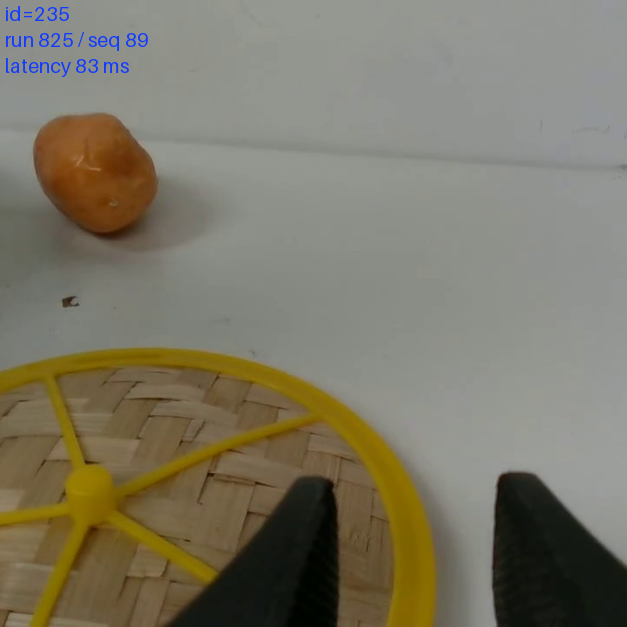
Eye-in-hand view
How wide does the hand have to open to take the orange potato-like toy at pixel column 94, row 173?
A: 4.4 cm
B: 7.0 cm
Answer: B
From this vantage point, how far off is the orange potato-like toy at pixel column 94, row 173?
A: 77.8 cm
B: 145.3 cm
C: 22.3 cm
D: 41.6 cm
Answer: D
